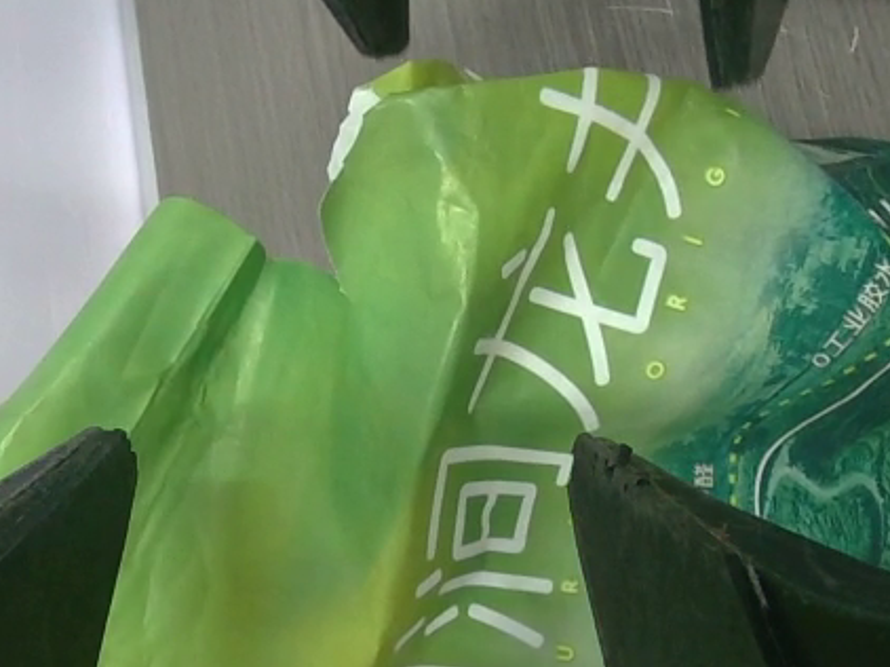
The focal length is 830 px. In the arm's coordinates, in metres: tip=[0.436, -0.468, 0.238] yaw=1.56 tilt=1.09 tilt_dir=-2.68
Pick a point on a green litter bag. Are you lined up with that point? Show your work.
Green litter bag: at (351, 657)
Spot straight below the gripper: (387, 448)
Error right in the picture ≈ -0.006 m
Error up in the picture ≈ -0.039 m
Picture right, in the arm's axes = (cos(yaw), sin(yaw)) = (cos(1.56), sin(1.56)) = (0.011, 1.000)
Picture up, in the arm's axes = (-sin(yaw), cos(yaw)) = (-1.000, 0.011)
Move = error right · picture right + error up · picture up = -0.006 · (0.011, 1.000) + (-0.039) · (-1.000, 0.011) = (0.039, -0.006) m
Goal = tip + move = (0.436, -0.468) + (0.039, -0.006) = (0.475, -0.474) m
Distance to move = √(0.039² + (-0.006)²) = 0.039 m
Lined up (within 0.02 m)? 0.039 ≥ 0.02, so no
